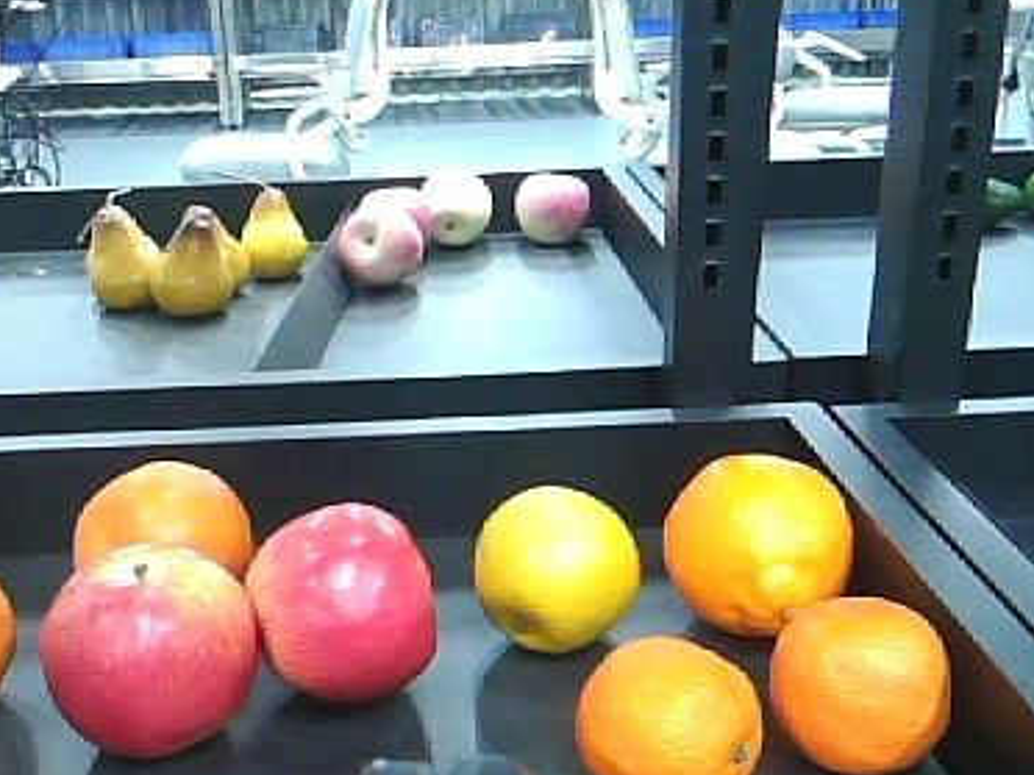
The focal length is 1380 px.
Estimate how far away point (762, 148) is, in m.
0.800
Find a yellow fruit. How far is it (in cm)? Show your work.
Pixel: (560, 565)
Endpoints: (476, 569), (640, 569)
Span in the image = 640 - 476 = 164 px
True span: about 8.1 cm
Distance from the camera = focal length * true span / span in the image = 1380 * 8.1 / 164 = 68.2 cm
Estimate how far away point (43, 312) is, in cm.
130.9
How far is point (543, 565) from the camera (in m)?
0.667
